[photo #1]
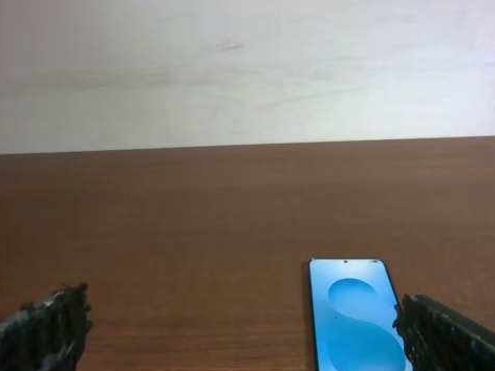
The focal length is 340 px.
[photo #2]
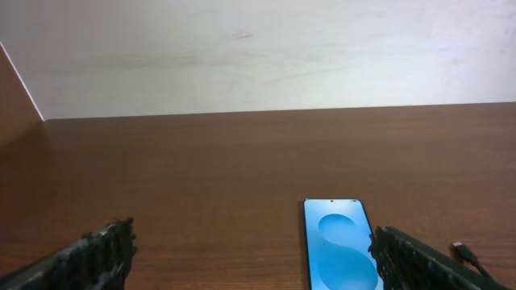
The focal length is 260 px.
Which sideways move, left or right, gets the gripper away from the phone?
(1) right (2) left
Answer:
2
